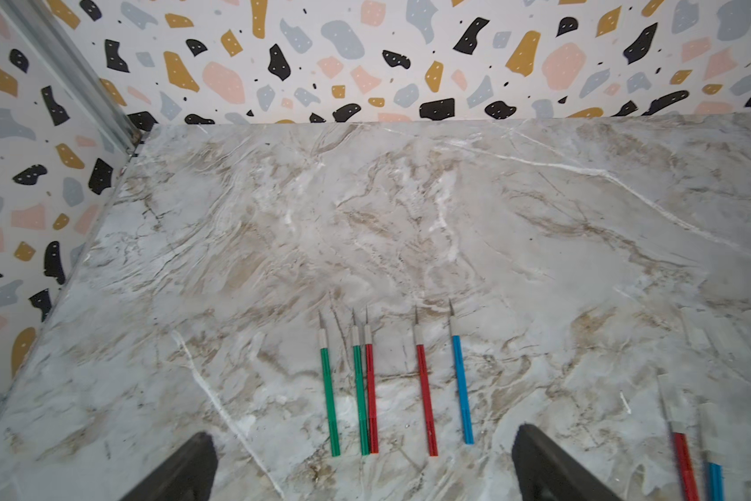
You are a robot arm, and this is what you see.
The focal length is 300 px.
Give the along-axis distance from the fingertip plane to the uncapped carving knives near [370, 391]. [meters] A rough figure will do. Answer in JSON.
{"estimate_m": 0.15}
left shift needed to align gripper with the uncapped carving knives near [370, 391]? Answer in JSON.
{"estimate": false}
